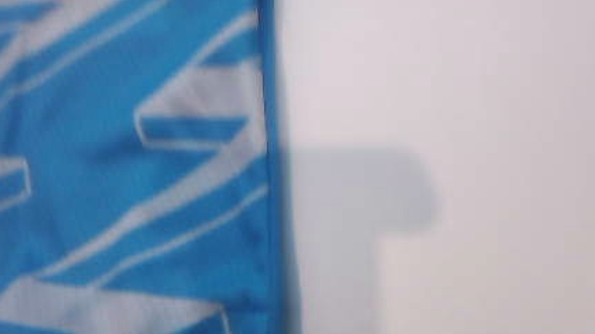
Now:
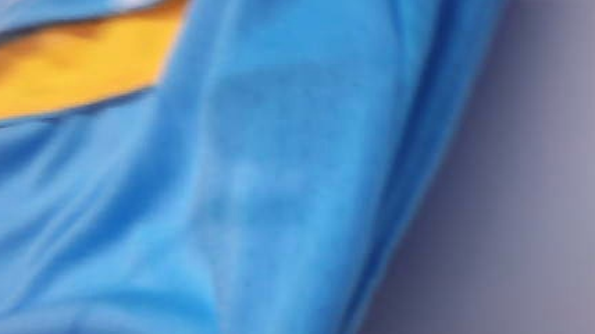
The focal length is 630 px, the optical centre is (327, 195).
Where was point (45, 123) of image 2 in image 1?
out of view
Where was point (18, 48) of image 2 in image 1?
out of view
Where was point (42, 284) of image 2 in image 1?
out of view
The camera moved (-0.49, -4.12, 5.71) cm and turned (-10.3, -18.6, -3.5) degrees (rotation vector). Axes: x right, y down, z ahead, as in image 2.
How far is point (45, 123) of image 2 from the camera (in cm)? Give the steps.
In image 1: out of view, so can't triangulate
Depth by eye ~ 22.9 cm
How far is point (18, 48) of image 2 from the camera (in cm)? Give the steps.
In image 1: out of view, so can't triangulate
Depth by eye ~ 24.2 cm
